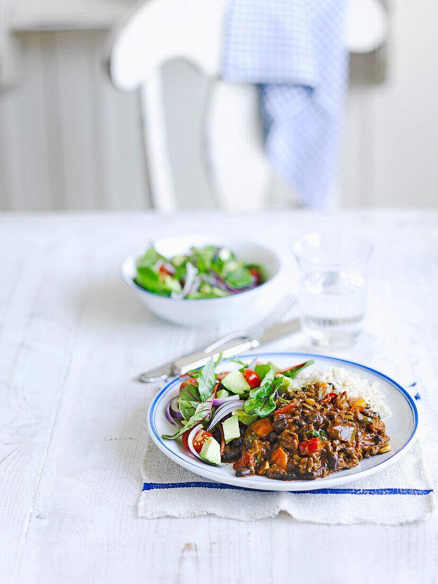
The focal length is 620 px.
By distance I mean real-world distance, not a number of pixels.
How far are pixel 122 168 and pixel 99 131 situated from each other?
0.18 m

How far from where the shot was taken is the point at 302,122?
72.2 inches

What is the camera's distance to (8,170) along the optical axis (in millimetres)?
2668

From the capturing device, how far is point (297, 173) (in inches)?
74.9

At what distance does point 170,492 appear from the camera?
63 centimetres

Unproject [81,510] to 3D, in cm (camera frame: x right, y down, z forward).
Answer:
(-14, 22, 61)

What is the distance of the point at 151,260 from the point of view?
42.9 inches

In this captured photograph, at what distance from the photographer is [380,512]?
59 centimetres

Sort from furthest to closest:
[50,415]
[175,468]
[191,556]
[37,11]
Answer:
1. [37,11]
2. [50,415]
3. [175,468]
4. [191,556]

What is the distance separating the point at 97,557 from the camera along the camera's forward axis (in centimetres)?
55

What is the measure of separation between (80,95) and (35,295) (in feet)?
5.20

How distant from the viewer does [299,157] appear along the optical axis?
1.88m

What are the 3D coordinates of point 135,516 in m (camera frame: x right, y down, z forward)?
(-0.08, 0.22, 0.60)

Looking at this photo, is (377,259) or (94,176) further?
(94,176)

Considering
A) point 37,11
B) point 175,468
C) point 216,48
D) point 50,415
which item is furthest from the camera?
point 37,11

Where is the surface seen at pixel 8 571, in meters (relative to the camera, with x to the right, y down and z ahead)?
(-0.19, 0.25, 0.54)

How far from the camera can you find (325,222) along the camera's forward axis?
4.70ft

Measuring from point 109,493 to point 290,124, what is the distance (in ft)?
4.54

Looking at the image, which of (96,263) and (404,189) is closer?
(96,263)

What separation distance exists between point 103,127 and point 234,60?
109 cm

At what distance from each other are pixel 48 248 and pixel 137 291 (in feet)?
1.49

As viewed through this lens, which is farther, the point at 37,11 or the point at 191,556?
the point at 37,11

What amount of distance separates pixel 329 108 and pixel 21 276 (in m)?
1.07
